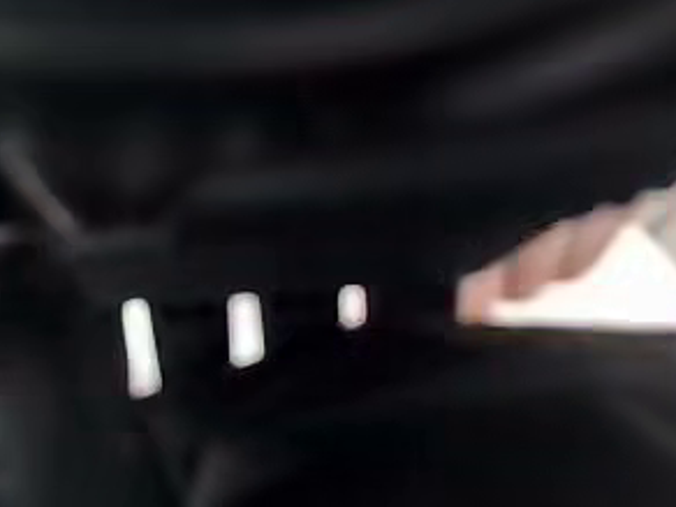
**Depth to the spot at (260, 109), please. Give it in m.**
0.061 metres

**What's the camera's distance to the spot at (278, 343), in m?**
0.152 metres

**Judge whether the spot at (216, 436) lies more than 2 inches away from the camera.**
Yep

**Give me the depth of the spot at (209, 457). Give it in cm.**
14.1 centimetres

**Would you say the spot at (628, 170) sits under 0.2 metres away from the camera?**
Yep

